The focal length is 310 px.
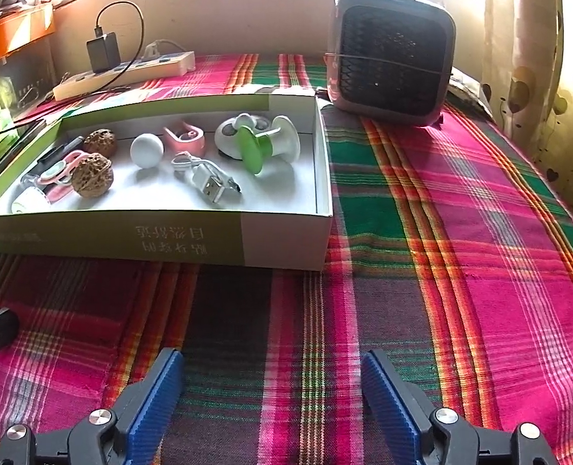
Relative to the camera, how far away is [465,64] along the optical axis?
49.5 centimetres

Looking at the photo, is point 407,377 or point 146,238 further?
point 146,238

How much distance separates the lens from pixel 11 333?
110 mm

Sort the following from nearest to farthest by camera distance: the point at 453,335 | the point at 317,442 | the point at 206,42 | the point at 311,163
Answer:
1. the point at 317,442
2. the point at 453,335
3. the point at 311,163
4. the point at 206,42

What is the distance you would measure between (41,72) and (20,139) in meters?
0.31

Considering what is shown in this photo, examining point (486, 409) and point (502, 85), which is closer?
point (486, 409)

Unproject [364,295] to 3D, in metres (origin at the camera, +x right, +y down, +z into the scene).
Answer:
(0.037, 0.029, 0.142)

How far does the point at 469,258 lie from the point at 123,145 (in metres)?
0.28

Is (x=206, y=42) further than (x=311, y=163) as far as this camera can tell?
Yes

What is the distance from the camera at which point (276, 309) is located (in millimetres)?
135

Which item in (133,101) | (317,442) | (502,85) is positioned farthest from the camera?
(502,85)

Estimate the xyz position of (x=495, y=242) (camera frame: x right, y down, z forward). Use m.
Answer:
(0.138, 0.002, 0.174)

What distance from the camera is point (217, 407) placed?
0.10 metres

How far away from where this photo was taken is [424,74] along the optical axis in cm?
23.6

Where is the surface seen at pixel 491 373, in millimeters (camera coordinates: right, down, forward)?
(98, 61, 112)

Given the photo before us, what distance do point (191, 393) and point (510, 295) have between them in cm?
17.5

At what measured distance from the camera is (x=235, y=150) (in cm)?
21.3

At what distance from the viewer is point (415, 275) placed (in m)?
0.15

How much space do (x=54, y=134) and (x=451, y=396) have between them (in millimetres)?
349

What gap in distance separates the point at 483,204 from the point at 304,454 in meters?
0.21

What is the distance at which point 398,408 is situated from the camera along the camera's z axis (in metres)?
0.07

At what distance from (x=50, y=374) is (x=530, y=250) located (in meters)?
0.30

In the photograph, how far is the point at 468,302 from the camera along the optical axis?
0.14 meters
